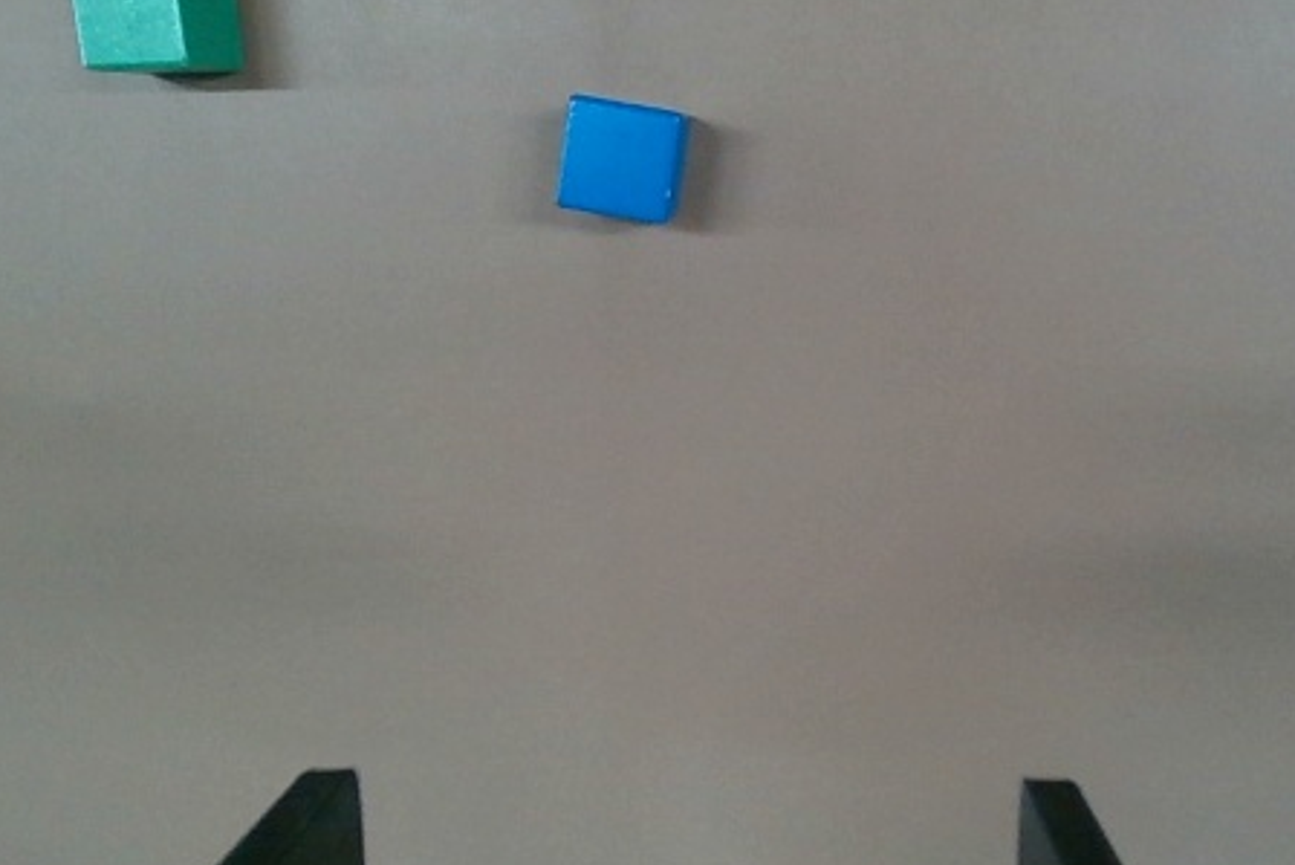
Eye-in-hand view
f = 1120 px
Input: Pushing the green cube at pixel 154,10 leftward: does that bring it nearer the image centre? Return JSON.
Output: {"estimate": "no"}
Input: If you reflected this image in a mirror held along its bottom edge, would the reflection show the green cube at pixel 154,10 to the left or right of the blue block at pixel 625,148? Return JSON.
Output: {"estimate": "left"}
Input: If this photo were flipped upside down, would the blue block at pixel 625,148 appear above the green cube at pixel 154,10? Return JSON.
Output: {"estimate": "yes"}
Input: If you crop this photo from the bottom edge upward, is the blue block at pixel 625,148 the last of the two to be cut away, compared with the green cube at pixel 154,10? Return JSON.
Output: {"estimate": "no"}
